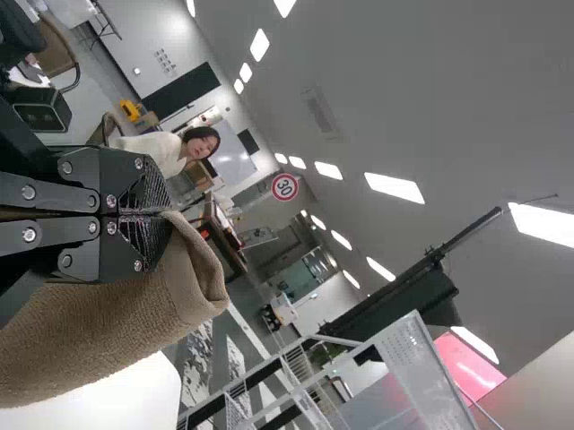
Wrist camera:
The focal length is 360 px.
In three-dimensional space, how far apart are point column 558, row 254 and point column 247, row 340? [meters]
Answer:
Straight line: 4.246 m.
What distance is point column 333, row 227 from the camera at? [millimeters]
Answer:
Point column 333, row 227 sits about 7552 mm away.
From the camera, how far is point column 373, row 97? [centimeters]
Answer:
About 336.1 cm from the camera.
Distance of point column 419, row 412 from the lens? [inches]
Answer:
Approximately 53.7 in.
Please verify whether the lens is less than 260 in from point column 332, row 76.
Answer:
yep
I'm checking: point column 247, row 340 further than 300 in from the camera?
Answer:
nope
